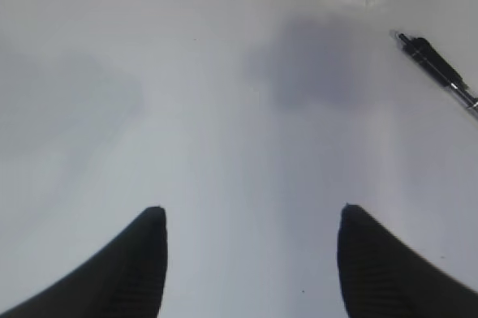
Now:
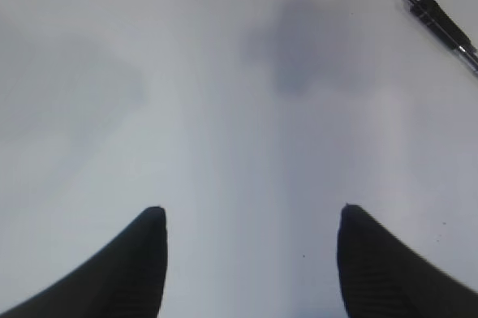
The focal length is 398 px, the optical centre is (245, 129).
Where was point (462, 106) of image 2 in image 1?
[456, 141]
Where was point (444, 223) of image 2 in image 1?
[441, 257]
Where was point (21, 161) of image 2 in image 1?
[23, 195]
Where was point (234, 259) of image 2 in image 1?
[232, 294]
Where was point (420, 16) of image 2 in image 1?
[413, 55]
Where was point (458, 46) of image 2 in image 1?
[450, 83]
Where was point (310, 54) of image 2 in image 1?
[307, 90]
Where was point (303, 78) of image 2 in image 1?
[300, 113]
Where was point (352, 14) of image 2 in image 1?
[347, 52]
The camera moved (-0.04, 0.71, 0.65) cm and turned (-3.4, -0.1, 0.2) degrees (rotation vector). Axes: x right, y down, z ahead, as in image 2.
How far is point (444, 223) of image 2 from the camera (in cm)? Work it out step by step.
Same point in image 1: (441, 257)
Lens distortion: small
With the camera's turn undone = (441, 257) rotated by (3.4, 0.1, -0.2) degrees = (439, 231)
Shift in y = 231 - 223 = 8 px, too small to triangulate
Depth ~ 29.6 cm
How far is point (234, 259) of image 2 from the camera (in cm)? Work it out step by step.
Same point in image 1: (232, 294)
Lens distortion: small
With the camera's turn undone = (232, 294) rotated by (3.4, 0.1, -0.2) degrees = (234, 267)
Shift in y = 267 - 259 = 8 px, too small to triangulate
Depth ~ 28.4 cm
